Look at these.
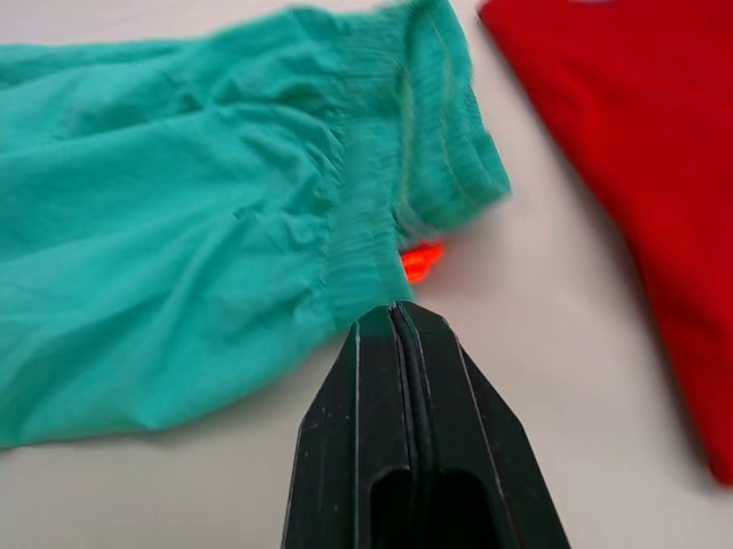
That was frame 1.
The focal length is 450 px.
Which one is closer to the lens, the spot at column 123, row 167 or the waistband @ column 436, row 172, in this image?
The waistband @ column 436, row 172

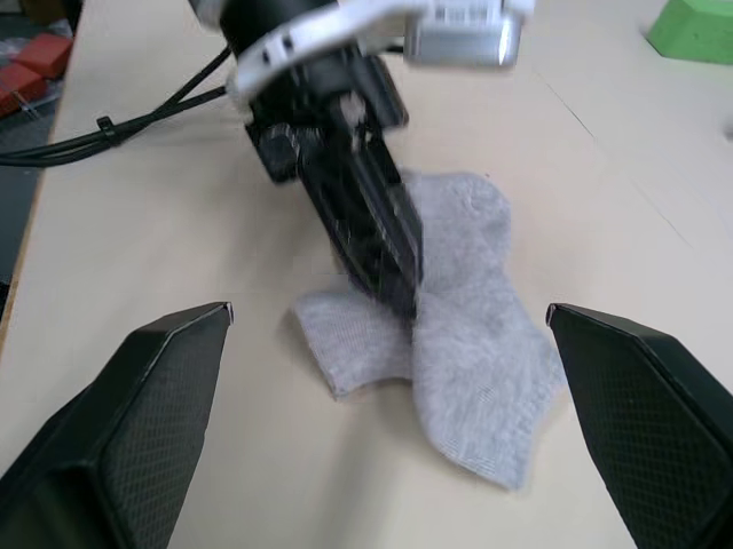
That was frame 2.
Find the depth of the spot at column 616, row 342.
Approximately 7.6cm

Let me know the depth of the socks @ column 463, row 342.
Approximately 18.7cm

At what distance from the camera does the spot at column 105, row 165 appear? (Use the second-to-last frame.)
Approximately 19.9cm

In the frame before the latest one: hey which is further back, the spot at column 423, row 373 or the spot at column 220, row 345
The spot at column 220, row 345

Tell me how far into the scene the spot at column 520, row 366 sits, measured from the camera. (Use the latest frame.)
Approximately 18.6cm

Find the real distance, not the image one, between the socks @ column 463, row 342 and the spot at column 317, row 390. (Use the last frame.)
Approximately 6.4cm

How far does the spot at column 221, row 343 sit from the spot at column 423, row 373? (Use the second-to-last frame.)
Approximately 9.4cm

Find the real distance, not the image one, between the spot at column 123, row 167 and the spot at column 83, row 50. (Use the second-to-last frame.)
Approximately 12.6cm

